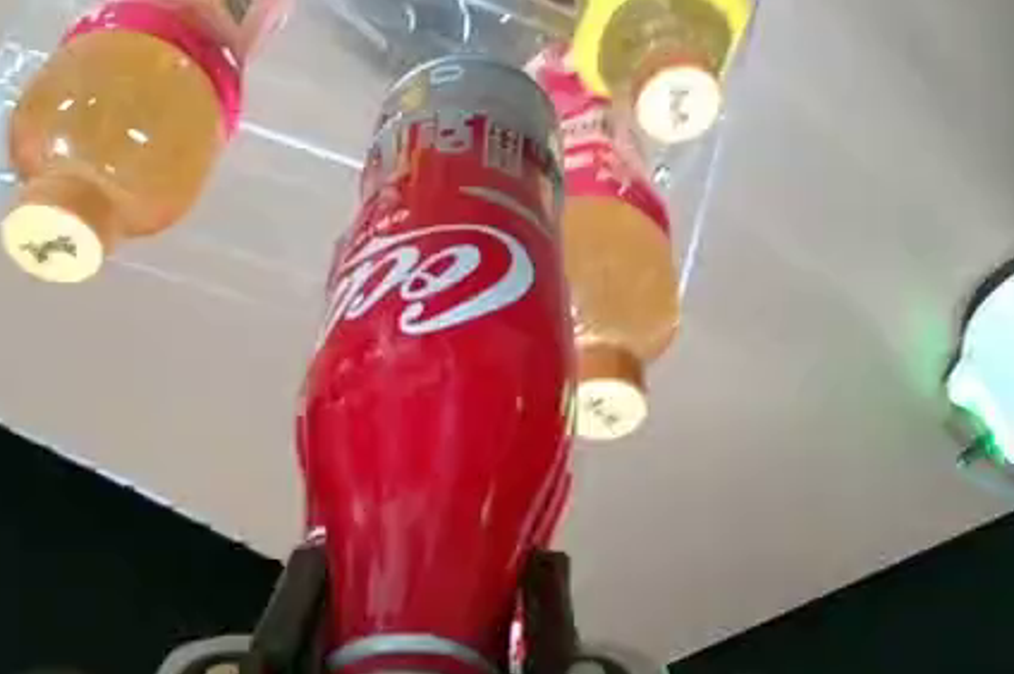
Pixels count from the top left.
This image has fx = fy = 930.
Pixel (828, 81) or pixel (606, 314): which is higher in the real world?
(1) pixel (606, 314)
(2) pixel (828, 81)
(1) pixel (606, 314)
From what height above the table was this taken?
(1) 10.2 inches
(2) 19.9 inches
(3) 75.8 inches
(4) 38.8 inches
(2) 19.9 inches
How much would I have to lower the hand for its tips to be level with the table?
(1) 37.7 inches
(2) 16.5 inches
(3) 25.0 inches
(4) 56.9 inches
(2) 16.5 inches
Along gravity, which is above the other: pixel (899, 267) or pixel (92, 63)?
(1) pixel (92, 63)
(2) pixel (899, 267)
(1) pixel (92, 63)
